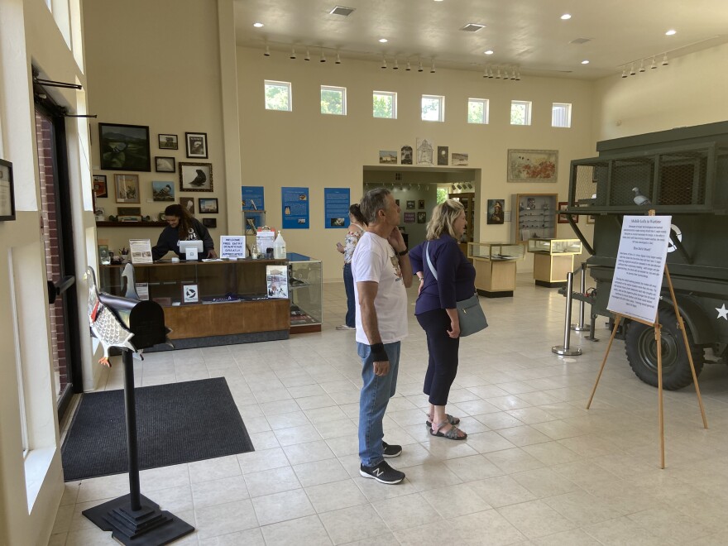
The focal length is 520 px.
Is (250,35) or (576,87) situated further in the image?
(576,87)

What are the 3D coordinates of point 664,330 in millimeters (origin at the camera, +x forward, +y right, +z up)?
(4711, 2730, -522)

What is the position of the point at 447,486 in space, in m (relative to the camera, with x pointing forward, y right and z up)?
(3.10, 0.50, -1.28)

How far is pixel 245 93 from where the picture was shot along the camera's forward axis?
11.4m

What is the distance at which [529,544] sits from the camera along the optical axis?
255 centimetres

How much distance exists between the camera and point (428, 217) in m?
16.9

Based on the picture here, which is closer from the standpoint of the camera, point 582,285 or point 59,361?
point 59,361

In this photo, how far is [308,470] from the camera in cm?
330

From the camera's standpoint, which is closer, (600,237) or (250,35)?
(600,237)

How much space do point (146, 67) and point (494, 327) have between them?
672 centimetres

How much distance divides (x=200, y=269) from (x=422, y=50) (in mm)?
7932

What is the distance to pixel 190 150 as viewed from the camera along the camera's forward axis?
8570 mm

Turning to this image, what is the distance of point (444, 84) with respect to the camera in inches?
514

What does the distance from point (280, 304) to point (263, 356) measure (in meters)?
0.91

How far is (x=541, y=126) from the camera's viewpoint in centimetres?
1414

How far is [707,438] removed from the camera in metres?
3.78

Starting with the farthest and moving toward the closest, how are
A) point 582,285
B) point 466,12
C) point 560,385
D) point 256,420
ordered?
point 466,12 → point 582,285 → point 560,385 → point 256,420

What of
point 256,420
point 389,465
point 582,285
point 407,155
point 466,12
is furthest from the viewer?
point 407,155

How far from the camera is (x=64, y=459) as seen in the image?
11.3 feet

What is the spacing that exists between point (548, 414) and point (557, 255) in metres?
7.86

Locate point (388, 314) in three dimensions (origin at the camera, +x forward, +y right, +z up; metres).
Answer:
(2.95, 0.14, -0.24)

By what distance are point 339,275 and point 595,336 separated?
23.2ft

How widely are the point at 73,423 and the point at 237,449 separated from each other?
1.46 metres
